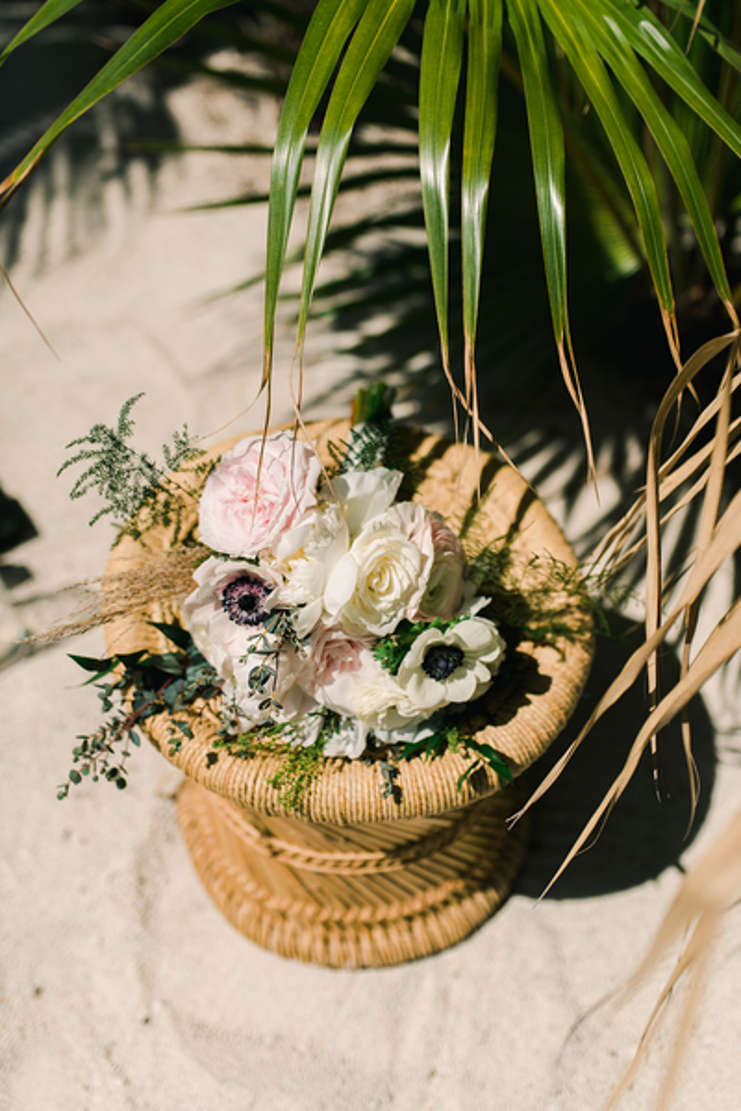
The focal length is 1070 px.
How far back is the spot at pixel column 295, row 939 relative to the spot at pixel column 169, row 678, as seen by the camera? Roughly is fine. My estimate is 186 millimetres.
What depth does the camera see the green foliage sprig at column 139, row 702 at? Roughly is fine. I'd estimate 841 millimetres.
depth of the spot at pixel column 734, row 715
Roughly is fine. The spot at pixel column 734, row 715 sits about 1172 millimetres away.
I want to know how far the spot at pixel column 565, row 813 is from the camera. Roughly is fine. 1133 millimetres, roughly.
